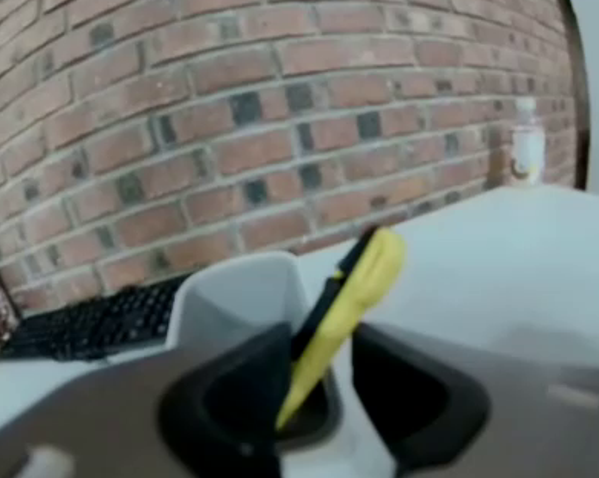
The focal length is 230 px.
From this vantage point, how far off is the point at [399, 311]?
roughly 0.208 m
Say the depth of the point at [130, 158].
roughly 0.269 m
How far back from the lens is the point at [245, 210]?
roughly 0.329 m
